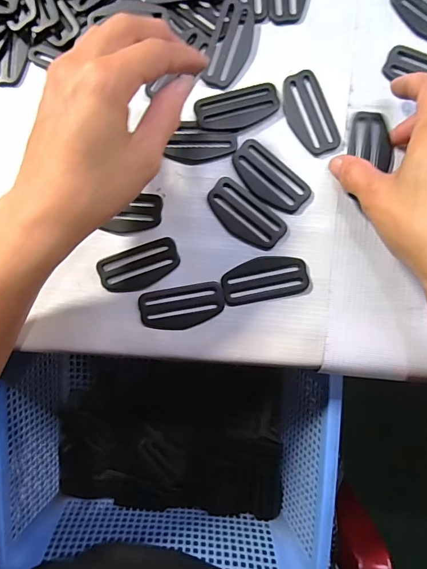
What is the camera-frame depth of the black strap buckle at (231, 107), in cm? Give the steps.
Edge pixels: (196, 120), (279, 99)
Actual size across the line of sight ≈ 6.1 cm
Size in pixels = sqrt((279 - 196)^2 + (120 - 99)^2) = 86 px
Focal length ≈ 380 px
Depth = focal length * actual size / size in pixels = 380 * 6.1 / 86 = 27.0 cm
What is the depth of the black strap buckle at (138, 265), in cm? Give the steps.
Edge pixels: (100, 282), (178, 254)
Actual size across the line of sight ≈ 6.0 cm
Size in pixels = sqrt((178 - 100)^2 + (282 - 254)^2) = 83 px
Depth = focal length * actual size / size in pixels = 380 * 6.0 / 83 = 27.5 cm
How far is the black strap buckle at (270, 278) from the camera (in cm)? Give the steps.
Edge pixels: (221, 287), (307, 270)
Actual size across the line of sight ≈ 6.2 cm
Size in pixels = sqrt((307 - 221)^2 + (287 - 270)^2) = 88 px
Depth = focal length * actual size / size in pixels = 380 * 6.2 / 88 = 26.8 cm
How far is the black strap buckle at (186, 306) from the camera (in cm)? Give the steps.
Edge pixels: (140, 315), (225, 301)
Actual size across the line of sight ≈ 6.1 cm
Size in pixels = sqrt((225 - 140)^2 + (315 - 301)^2) = 86 px
Depth = focal length * actual size / size in pixels = 380 * 6.1 / 86 = 27.0 cm
